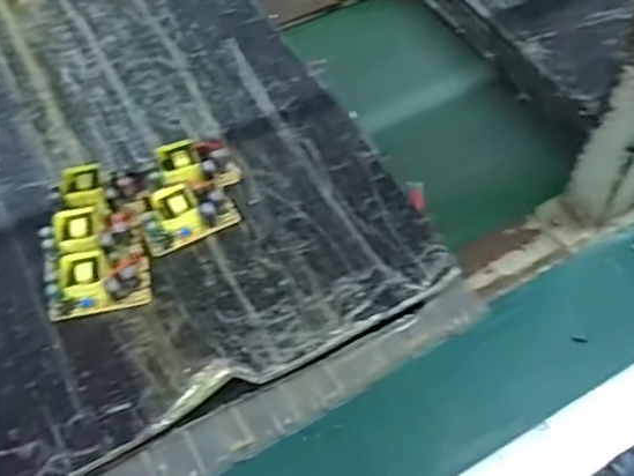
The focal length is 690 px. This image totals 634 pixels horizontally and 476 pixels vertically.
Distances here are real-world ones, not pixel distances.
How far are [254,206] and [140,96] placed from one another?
15.3cm

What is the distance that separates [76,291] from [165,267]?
0.060 meters

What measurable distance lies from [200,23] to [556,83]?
0.310 meters

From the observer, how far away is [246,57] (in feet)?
1.923

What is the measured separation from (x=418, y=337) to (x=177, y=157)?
0.702 feet

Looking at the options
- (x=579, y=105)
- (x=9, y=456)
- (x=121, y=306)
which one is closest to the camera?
(x=9, y=456)

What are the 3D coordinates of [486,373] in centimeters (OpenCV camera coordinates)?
(11.3, 9.0, 45.6)

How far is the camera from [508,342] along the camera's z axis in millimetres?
470

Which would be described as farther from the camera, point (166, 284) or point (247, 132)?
point (247, 132)

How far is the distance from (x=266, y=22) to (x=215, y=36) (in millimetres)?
46

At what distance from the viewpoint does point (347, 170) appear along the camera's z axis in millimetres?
511

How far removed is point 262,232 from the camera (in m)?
0.483

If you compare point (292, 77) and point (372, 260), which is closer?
point (372, 260)

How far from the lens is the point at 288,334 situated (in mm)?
439

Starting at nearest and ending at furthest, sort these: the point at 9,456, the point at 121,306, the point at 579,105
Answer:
the point at 9,456, the point at 121,306, the point at 579,105

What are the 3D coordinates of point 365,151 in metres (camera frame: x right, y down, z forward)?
(0.037, -0.065, 0.523)

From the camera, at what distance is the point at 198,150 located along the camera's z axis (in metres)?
0.502

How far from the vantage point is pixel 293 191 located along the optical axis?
19.82 inches

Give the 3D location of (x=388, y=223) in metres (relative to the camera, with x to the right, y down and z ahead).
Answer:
(0.050, -0.010, 0.484)

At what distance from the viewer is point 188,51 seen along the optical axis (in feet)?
1.949

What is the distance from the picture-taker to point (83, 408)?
418 mm

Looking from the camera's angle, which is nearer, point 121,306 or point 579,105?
point 121,306

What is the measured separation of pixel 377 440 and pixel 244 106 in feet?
0.918
